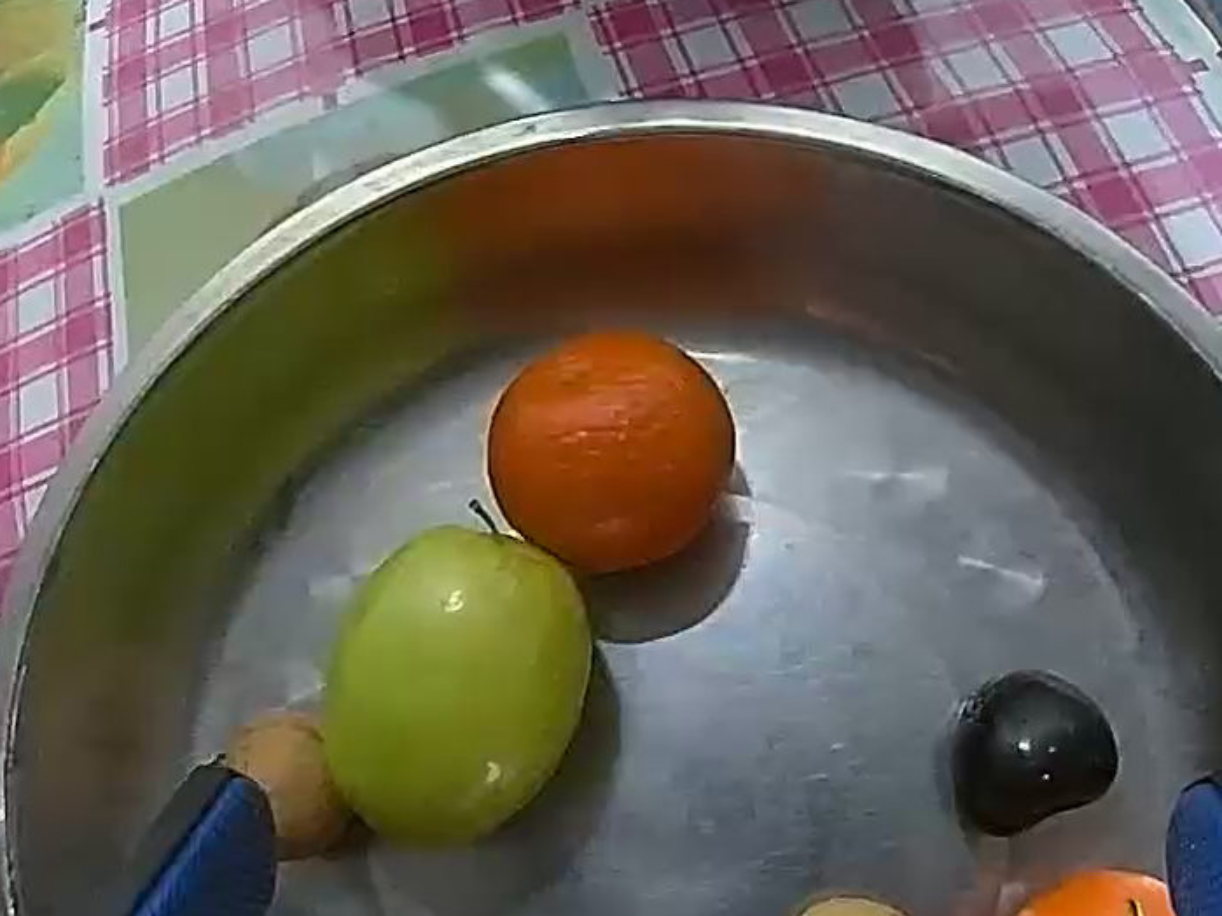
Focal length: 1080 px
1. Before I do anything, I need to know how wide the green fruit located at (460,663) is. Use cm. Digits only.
3.8
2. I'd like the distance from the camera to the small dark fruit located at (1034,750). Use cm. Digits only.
15.5
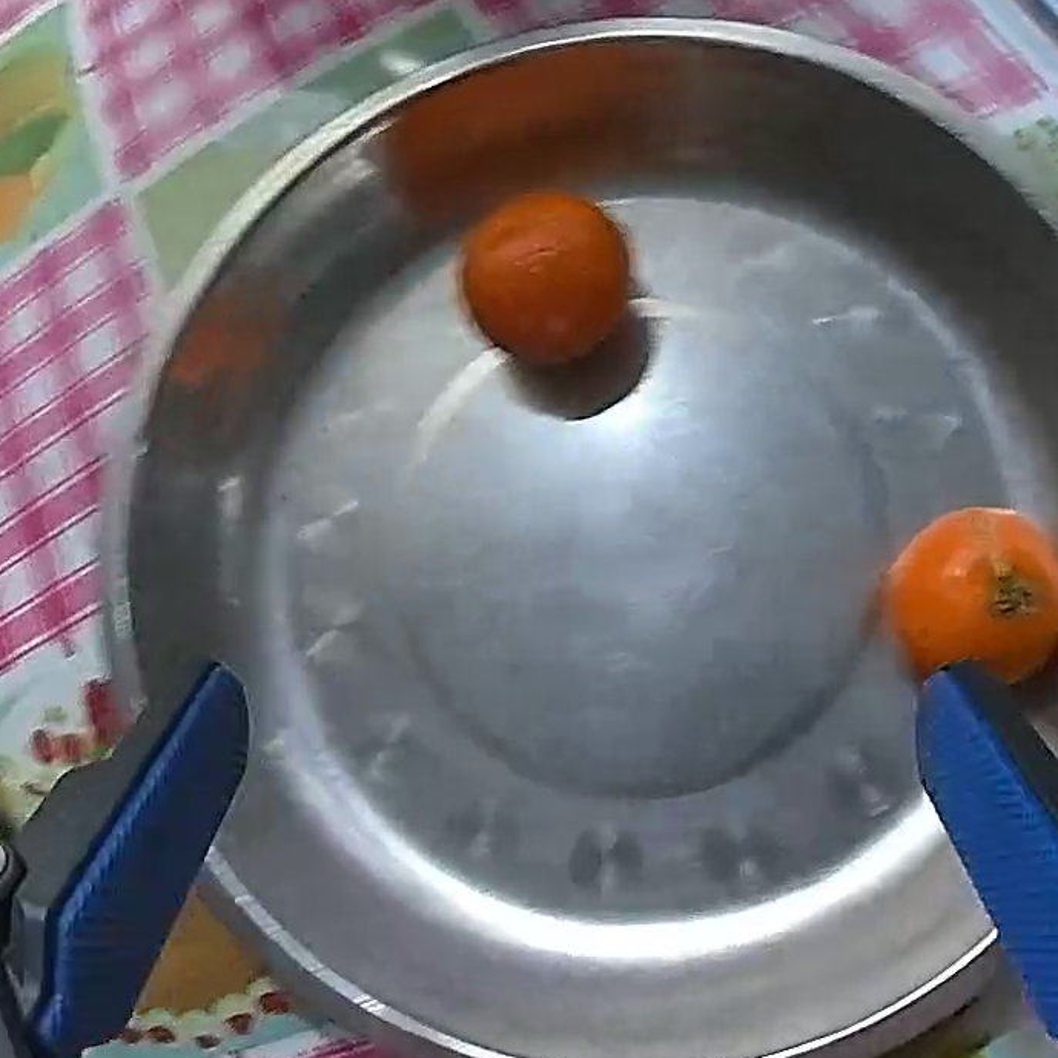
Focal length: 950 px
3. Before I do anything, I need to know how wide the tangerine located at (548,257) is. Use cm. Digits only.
3.9
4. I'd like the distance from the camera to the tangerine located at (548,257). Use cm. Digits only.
19.9
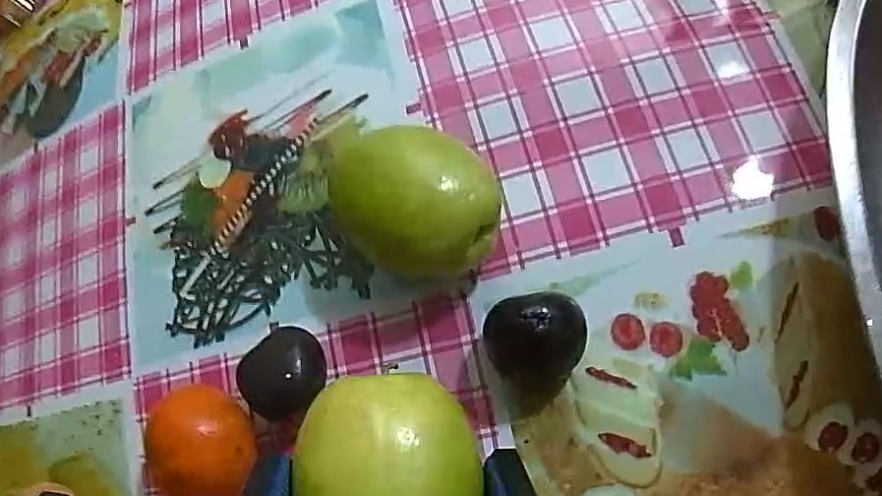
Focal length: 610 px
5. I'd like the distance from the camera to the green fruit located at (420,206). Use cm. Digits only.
14.5
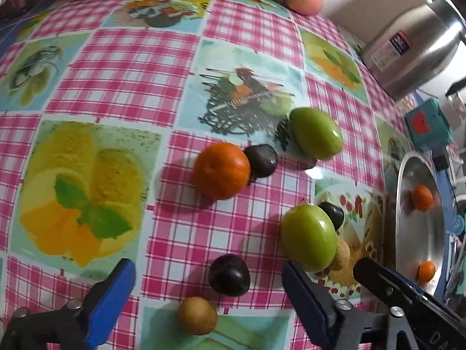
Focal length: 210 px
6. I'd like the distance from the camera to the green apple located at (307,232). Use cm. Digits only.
12.3
